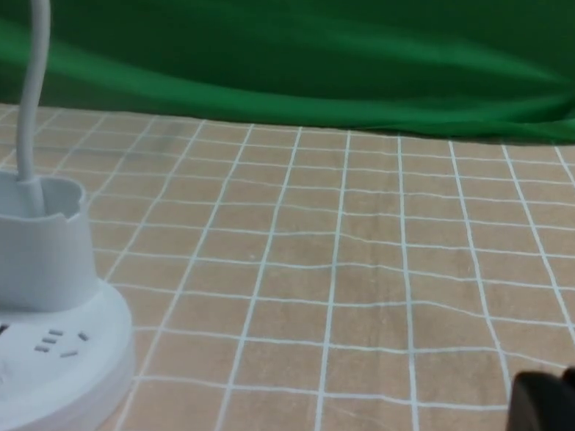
Prompt: camera to point <233, 5> distance pls
Tell me briefly.
Response: 23.7 inches from the camera.

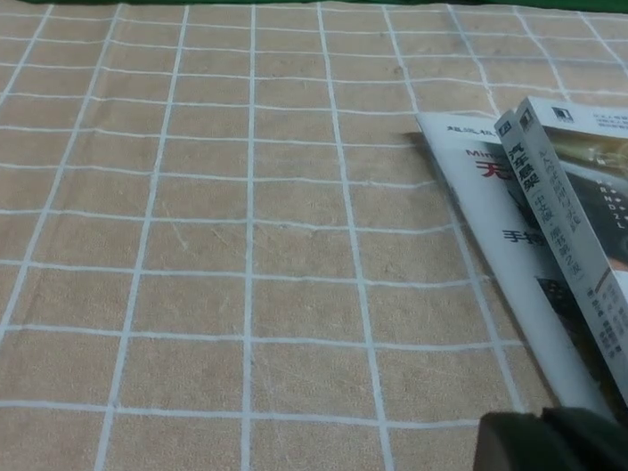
Prompt: camera to point <302, 222> distance pls
Tell me briefly.
Response: 16.3 inches from the camera.

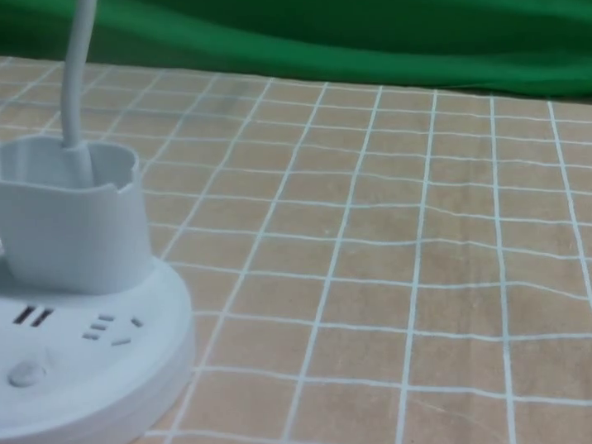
Prompt: camera to point <0, 317> distance pls
Tell me briefly.
Response: 12.9 inches from the camera.

